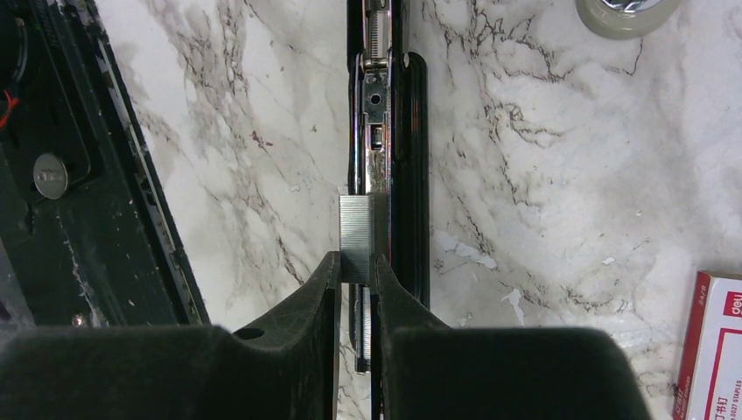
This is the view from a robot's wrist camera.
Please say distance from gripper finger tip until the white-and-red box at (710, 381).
~0.150 meters
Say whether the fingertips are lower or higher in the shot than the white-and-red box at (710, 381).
higher
